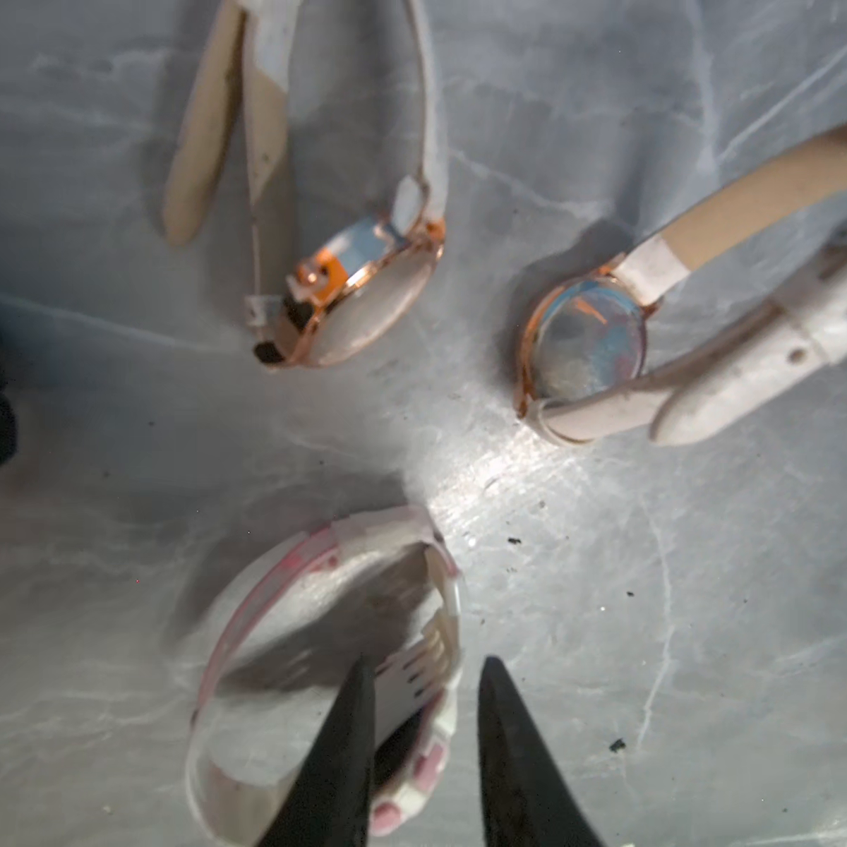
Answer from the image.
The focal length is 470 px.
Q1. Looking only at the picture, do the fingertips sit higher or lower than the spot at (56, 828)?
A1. Higher

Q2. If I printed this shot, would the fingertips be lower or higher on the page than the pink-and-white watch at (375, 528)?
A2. Lower

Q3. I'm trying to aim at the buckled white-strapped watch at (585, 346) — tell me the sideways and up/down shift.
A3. 3.3cm to the right, 5.5cm up

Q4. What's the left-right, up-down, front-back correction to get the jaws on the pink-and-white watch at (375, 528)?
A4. 1.2cm to the left, 2.2cm up, 1.9cm forward

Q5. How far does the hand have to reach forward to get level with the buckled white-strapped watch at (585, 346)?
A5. About 3.5cm

